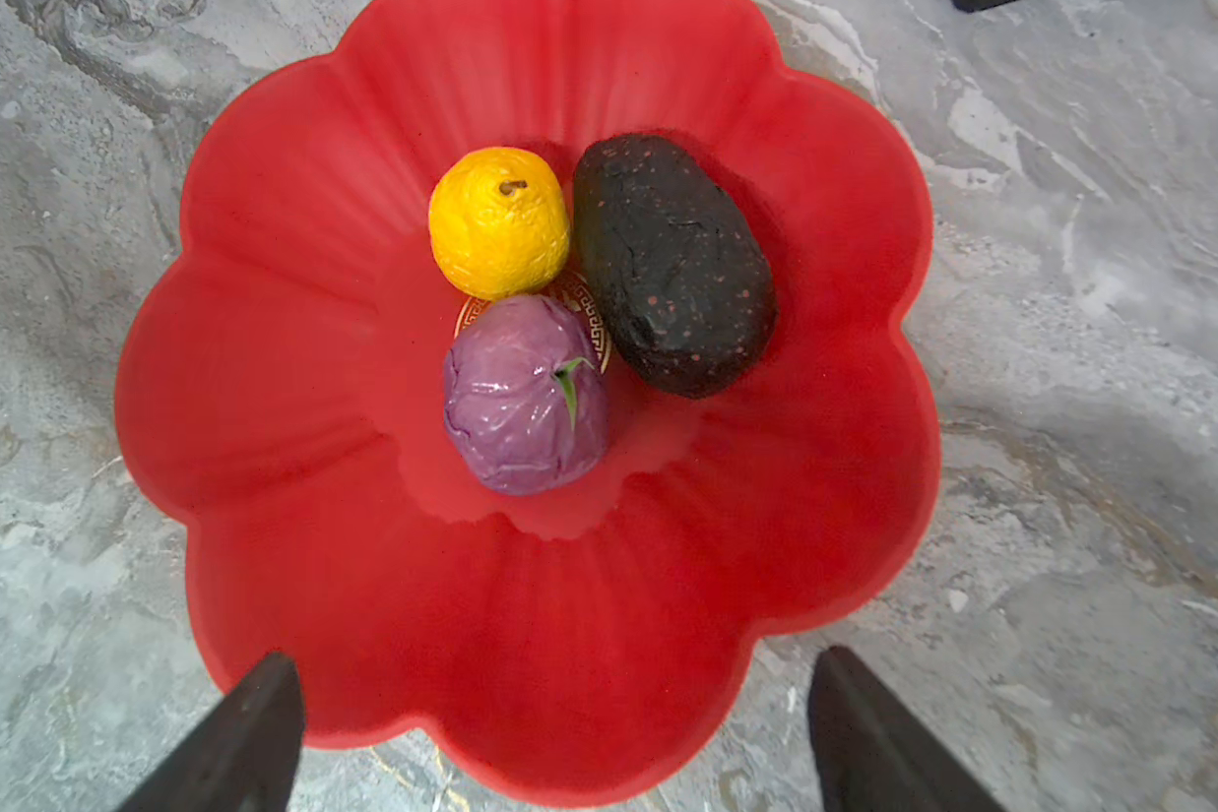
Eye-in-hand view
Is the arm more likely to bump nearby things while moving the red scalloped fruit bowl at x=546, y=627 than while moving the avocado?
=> yes
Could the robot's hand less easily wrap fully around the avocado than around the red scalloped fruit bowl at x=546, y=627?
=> no
